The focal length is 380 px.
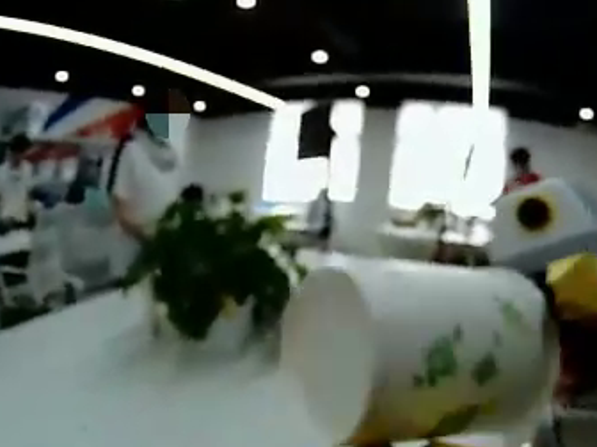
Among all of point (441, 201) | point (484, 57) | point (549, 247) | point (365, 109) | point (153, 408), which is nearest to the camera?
point (549, 247)

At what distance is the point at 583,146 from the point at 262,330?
532.4 centimetres

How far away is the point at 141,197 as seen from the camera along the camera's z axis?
141.0 centimetres

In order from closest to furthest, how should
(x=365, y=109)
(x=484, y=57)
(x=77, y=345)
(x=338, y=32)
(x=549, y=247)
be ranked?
(x=549, y=247), (x=77, y=345), (x=484, y=57), (x=338, y=32), (x=365, y=109)

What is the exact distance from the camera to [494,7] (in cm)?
270.5

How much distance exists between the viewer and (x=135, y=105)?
5.371 metres

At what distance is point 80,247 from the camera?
2.215m

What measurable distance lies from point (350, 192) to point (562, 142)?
3129mm

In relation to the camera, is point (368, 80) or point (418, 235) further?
point (368, 80)

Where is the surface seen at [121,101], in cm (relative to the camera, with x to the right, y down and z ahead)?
(-279.4, -189.9, 516.7)

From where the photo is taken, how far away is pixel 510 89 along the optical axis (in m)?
4.308

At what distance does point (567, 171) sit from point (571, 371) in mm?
5398

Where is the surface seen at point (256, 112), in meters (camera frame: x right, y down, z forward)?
(-0.713, -1.728, 5.763)

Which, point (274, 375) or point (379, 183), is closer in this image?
point (274, 375)

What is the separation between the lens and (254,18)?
3.636 metres

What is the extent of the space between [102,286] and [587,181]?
5.513 m

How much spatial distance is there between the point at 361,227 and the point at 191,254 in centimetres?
477.9

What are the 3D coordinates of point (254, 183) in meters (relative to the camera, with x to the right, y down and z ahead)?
(-0.667, -0.604, 5.685)

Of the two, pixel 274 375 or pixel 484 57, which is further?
pixel 484 57

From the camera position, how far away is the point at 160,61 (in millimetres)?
3932

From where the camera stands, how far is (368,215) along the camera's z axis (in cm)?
529.1

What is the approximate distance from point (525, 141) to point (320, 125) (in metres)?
3.737

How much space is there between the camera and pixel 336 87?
5.341 meters
